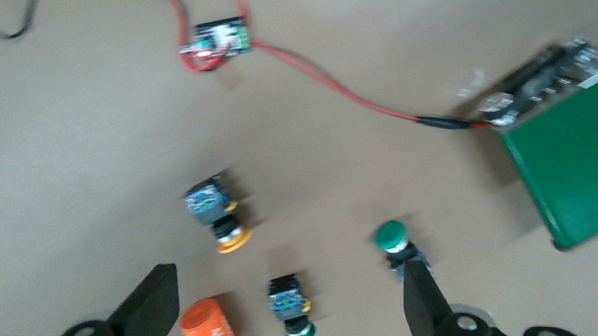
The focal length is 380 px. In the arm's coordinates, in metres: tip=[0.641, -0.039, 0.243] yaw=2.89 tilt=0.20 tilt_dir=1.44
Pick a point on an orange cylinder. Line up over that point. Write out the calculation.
Orange cylinder: pixel (208, 333)
Spot straight below the gripper: (301, 117)
Offset right in the picture ≈ -0.112 m
Offset up in the picture ≈ -0.237 m
Picture right, in the arm's axes = (cos(yaw), sin(yaw)) = (cos(2.89), sin(2.89)) = (-0.969, 0.249)
Picture up, in the arm's axes = (-sin(yaw), cos(yaw)) = (-0.249, -0.969)
Move = offset right * picture right + offset up * picture up = -0.112 * (-0.969, 0.249) + (-0.237) * (-0.249, -0.969) = (0.168, 0.202) m
Goal = tip + move = (0.641, -0.039) + (0.168, 0.202) = (0.809, 0.163) m
Distance to move = sqrt(0.168^2 + 0.202^2) = 0.263 m
Lined up before moving (within 0.02 m)? 0.263 >= 0.02, so no
